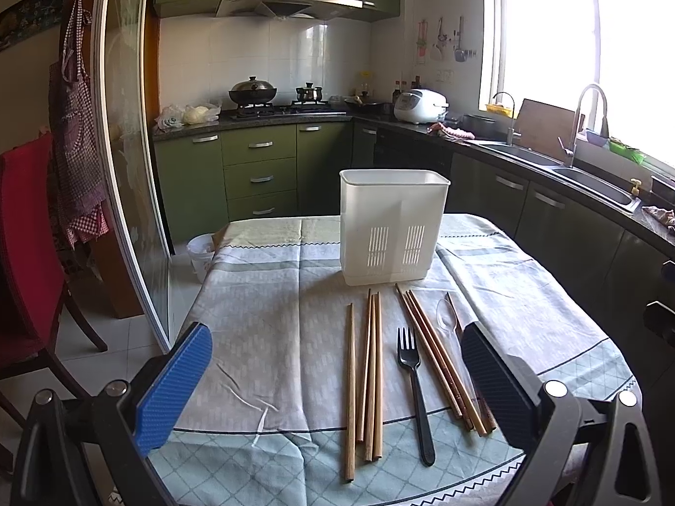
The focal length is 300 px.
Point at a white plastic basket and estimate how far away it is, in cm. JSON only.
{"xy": [391, 210], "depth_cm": 37.6}
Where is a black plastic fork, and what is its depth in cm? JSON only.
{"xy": [407, 346], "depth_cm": 33.1}
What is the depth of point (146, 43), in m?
1.210
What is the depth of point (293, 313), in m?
0.377
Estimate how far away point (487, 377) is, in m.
0.082
